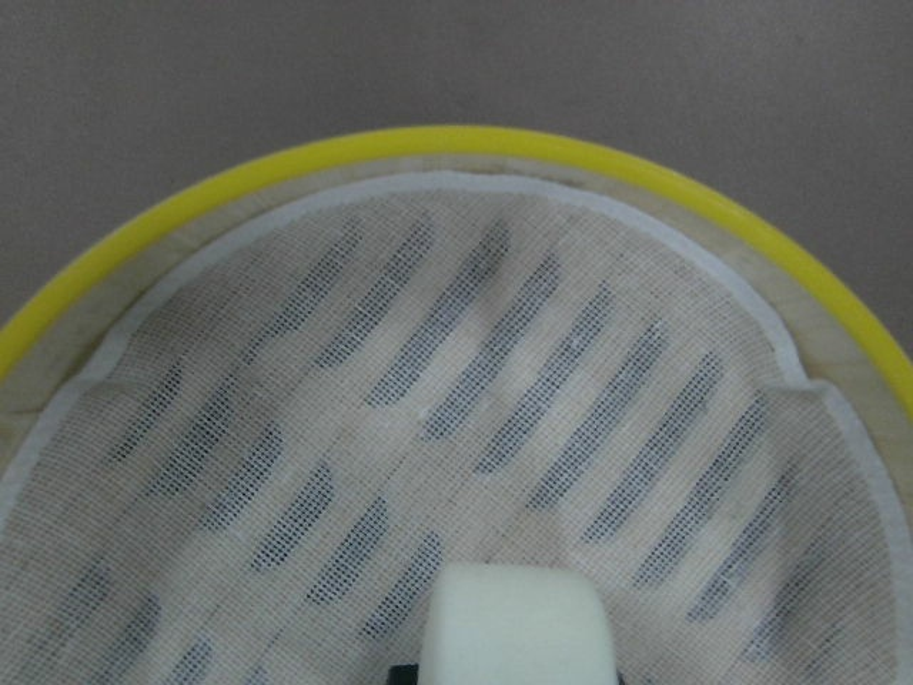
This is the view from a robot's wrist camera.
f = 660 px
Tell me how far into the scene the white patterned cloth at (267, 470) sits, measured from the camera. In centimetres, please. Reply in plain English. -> I'd estimate 16.3 centimeters.
